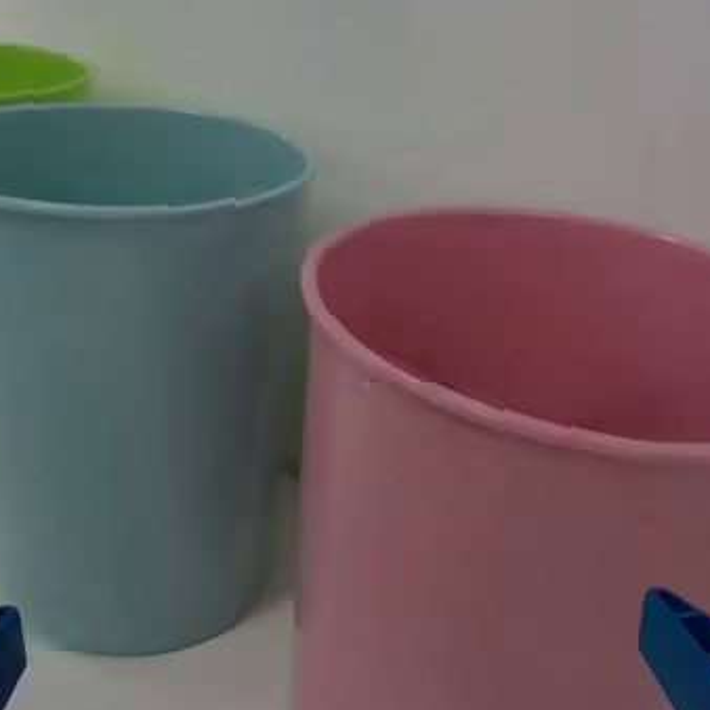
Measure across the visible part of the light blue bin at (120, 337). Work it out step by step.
Real span ≈ 26.4 cm
Edges: (108, 108), (108, 652)
Span in pixels = 652 − 108 = 544 px
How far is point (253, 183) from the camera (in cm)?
40.2
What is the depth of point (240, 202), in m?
0.295
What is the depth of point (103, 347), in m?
0.307
